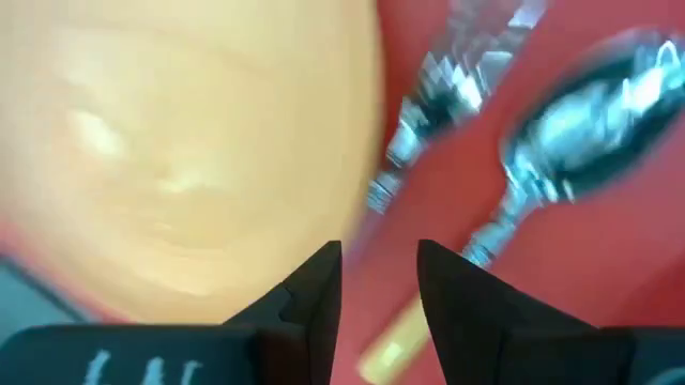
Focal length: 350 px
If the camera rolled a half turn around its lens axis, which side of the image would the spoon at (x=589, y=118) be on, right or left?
Left.

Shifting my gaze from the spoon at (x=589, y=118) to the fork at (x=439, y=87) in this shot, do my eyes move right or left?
Left.

